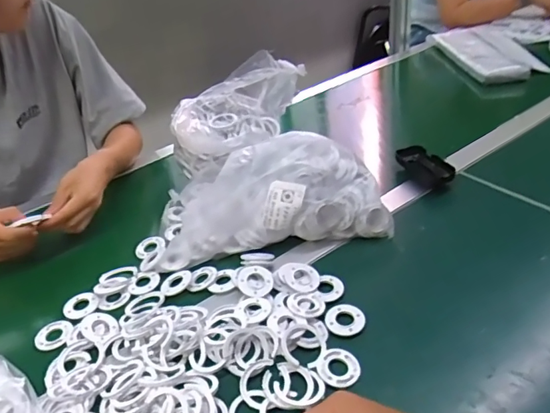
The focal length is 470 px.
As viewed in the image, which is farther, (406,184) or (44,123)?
(44,123)

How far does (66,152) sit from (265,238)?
1.655 ft

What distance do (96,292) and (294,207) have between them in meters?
0.287

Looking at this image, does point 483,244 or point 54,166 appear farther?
point 54,166

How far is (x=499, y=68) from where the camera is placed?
1056 millimetres

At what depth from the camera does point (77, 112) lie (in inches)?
35.02

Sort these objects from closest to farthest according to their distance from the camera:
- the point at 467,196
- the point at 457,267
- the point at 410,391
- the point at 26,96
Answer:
the point at 410,391, the point at 457,267, the point at 467,196, the point at 26,96

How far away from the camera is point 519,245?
24.56 inches

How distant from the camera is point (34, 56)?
825mm

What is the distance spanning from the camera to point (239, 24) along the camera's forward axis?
245.7 cm

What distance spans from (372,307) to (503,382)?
150 millimetres

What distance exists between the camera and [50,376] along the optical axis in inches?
20.46

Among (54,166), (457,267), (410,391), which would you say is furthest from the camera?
(54,166)

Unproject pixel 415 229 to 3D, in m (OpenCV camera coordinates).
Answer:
(0.197, 0.032, 0.666)

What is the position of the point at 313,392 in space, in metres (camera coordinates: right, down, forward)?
(0.039, 0.186, 0.474)

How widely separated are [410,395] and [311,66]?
230.3 cm

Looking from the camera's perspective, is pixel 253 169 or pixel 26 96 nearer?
pixel 253 169

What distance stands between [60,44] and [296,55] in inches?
73.56

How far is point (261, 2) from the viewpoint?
2409 millimetres

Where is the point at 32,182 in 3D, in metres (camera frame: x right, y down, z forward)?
(-0.470, -0.047, 0.914)

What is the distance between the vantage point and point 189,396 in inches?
18.00

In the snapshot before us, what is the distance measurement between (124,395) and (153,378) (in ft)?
0.110

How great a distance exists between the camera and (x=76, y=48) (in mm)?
848
